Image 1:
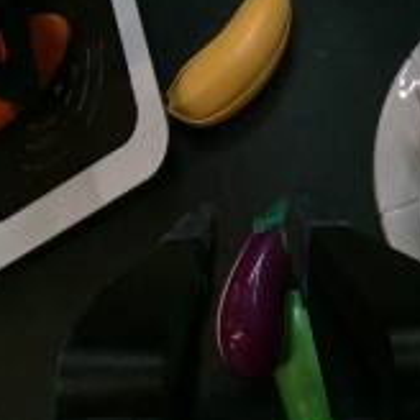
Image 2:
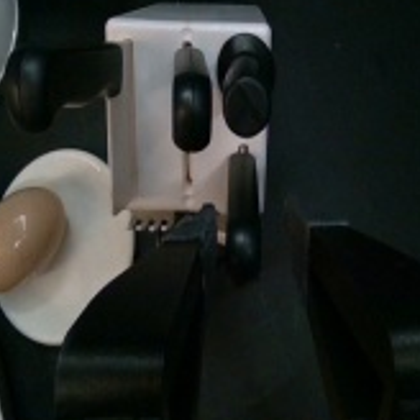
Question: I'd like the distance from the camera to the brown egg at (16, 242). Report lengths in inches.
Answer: 10.0 inches

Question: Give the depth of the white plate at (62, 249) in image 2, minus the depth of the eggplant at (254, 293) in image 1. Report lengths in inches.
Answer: 3.2 inches

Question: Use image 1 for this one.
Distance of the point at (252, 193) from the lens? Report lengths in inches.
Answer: 9.3 inches

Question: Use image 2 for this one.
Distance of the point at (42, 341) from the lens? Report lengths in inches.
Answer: 10.8 inches

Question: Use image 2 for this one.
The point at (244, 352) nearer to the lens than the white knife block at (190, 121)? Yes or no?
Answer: no

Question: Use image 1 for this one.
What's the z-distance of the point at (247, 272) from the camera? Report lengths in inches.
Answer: 8.0 inches

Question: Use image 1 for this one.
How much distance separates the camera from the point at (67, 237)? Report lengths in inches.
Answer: 10.7 inches

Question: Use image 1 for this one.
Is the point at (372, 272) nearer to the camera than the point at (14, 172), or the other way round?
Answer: the point at (372, 272)

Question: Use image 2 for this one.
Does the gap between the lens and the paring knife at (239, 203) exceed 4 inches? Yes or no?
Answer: yes

